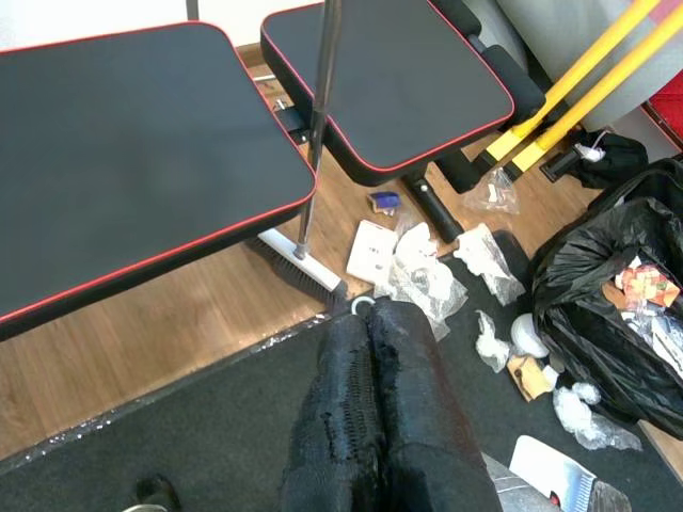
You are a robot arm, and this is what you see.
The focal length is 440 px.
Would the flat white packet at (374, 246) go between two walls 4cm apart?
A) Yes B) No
B) No
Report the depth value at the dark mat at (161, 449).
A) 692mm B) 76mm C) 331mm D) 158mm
A) 692mm
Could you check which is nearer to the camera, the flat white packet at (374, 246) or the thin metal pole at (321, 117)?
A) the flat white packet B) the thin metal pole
B) the thin metal pole
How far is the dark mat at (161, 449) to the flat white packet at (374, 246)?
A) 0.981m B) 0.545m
B) 0.545m
